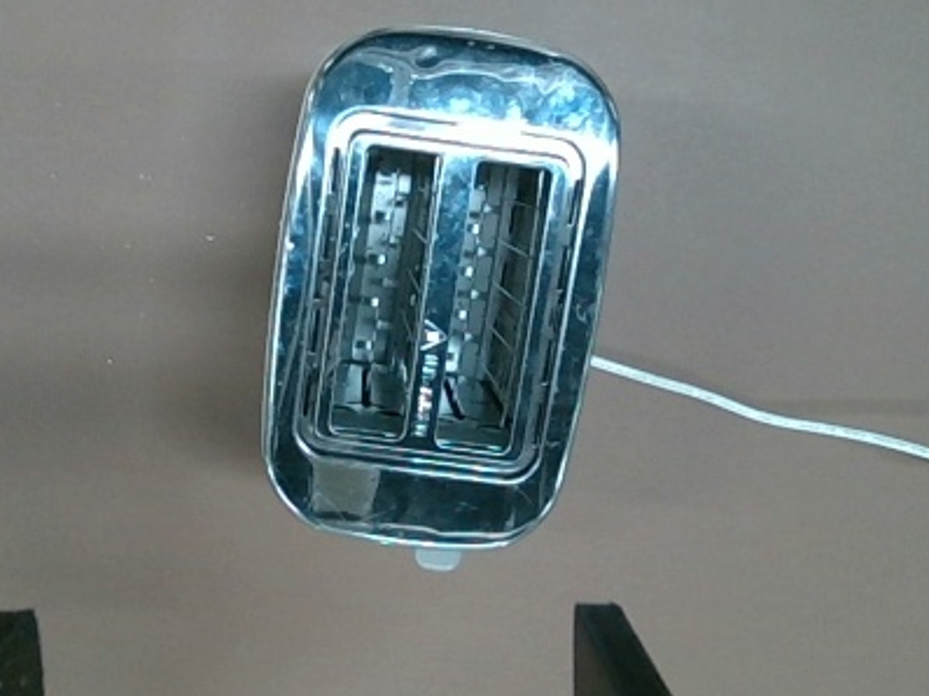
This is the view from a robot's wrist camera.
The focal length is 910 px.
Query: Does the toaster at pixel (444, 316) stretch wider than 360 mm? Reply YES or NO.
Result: NO
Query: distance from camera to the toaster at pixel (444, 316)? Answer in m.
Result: 0.433 m.
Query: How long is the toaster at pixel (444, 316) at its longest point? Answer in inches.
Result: around 9.8 in
